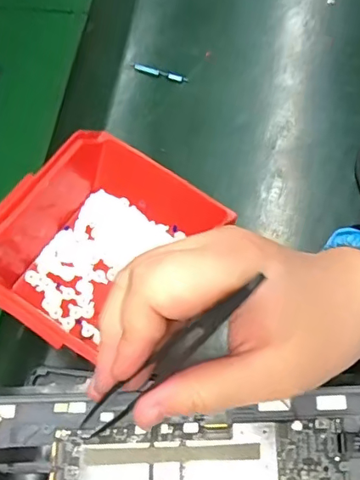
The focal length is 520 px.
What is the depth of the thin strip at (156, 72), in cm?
43.8
